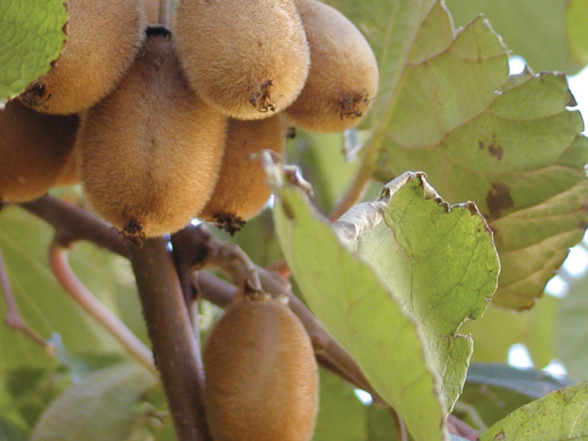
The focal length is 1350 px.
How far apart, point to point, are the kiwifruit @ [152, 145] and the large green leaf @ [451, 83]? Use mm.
120 mm
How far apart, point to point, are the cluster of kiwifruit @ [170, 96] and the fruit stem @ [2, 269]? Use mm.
184 mm
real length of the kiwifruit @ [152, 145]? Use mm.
55 mm
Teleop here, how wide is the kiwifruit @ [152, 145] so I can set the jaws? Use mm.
38 mm
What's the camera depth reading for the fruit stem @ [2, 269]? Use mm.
520 mm
